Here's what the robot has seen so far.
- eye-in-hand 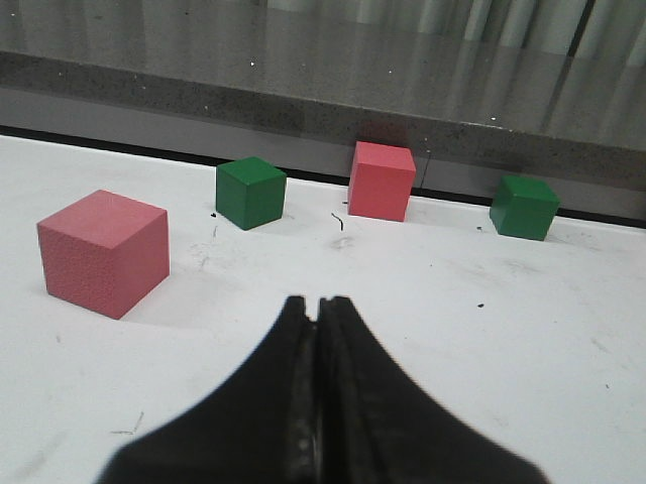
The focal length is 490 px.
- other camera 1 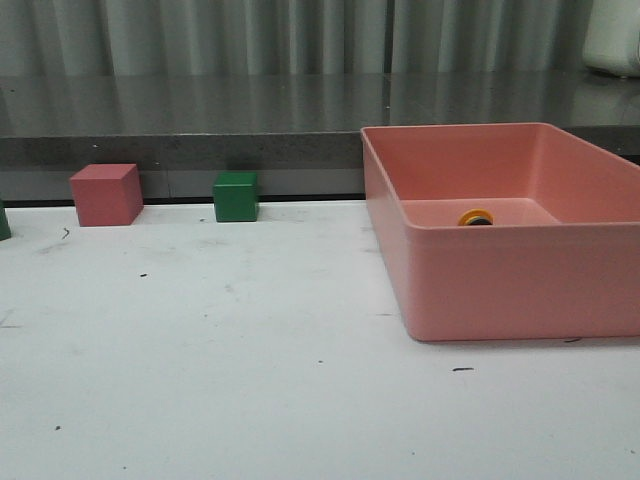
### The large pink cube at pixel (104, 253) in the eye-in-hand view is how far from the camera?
0.314 m

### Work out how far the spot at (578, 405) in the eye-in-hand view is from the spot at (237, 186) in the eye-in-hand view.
0.313 m

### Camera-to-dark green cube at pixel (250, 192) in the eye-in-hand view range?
0.442 m

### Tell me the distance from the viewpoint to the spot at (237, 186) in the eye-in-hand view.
0.446 m

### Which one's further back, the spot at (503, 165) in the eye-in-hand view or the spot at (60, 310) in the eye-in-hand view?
The spot at (503, 165) in the eye-in-hand view

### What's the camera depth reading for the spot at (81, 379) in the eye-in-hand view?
0.294 m

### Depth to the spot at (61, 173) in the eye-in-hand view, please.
0.506 m

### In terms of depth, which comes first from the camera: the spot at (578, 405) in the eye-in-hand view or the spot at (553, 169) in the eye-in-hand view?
The spot at (578, 405) in the eye-in-hand view

